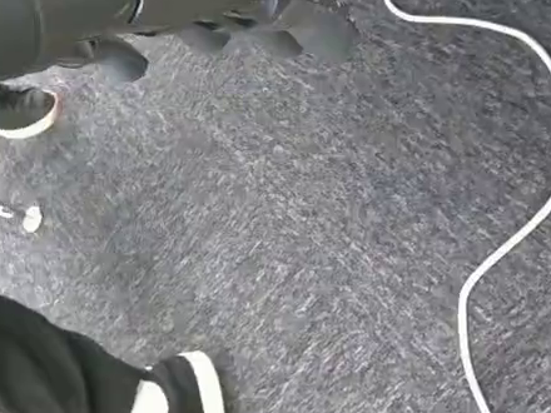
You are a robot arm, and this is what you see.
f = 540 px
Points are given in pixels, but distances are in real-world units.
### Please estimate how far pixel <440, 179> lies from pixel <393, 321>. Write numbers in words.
Fourteen centimetres

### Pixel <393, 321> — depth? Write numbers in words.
Fifty-one centimetres

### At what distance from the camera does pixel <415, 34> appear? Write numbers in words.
Fifty-eight centimetres

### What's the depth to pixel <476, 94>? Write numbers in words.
Fifty-three centimetres

